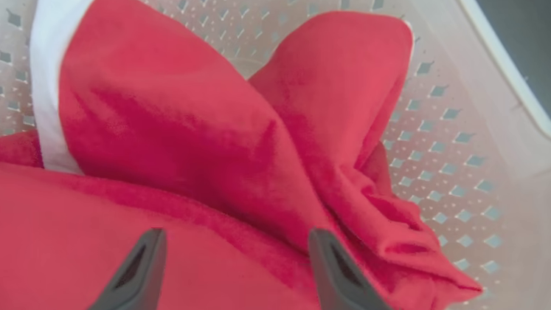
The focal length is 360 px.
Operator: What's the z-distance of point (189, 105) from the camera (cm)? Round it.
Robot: 14 cm
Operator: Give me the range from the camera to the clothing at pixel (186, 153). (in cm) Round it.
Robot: 16 cm
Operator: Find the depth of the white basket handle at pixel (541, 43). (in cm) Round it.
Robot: 39 cm
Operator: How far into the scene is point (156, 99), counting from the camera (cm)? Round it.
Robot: 15 cm
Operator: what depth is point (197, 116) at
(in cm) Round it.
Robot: 14 cm
